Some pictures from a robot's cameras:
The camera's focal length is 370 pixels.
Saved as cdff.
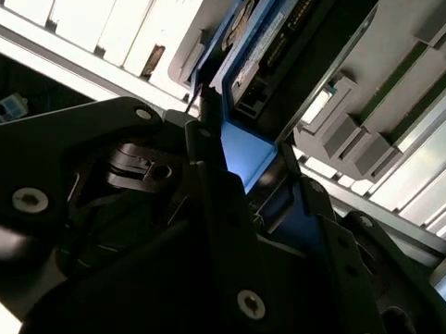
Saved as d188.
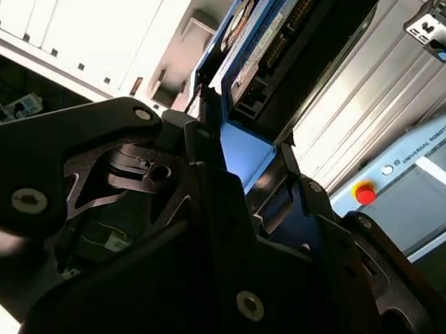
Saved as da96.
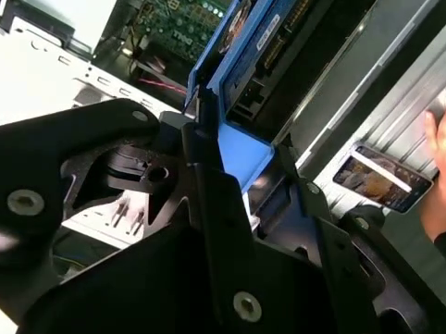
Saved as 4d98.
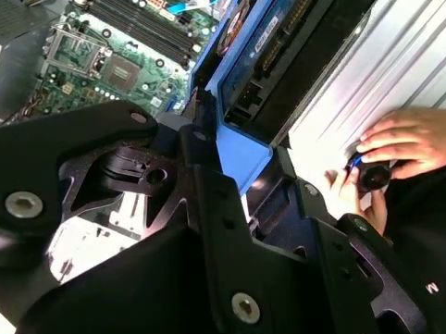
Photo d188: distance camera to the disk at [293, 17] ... 4.8 in
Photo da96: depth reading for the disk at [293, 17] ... 4.9 in
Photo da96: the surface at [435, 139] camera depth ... 21.7 in
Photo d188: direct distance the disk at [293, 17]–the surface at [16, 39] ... 19.5 in
